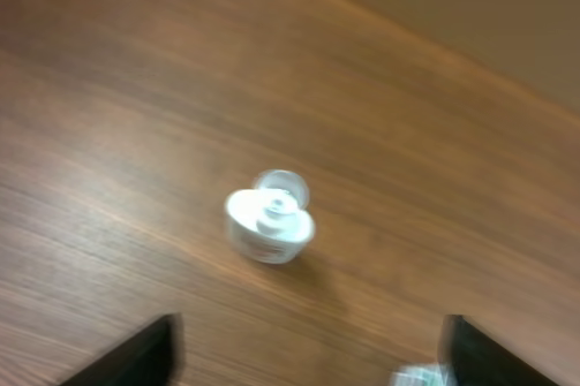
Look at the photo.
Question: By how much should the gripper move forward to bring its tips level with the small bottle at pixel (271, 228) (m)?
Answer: 0.146

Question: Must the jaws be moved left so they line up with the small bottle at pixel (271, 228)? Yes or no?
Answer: Yes

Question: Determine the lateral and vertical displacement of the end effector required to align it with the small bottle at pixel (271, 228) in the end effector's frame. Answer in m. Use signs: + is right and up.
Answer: (-0.028, -0.055)

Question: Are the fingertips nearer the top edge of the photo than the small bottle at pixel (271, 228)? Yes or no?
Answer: No

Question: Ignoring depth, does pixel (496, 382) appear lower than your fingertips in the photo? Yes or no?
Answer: Yes

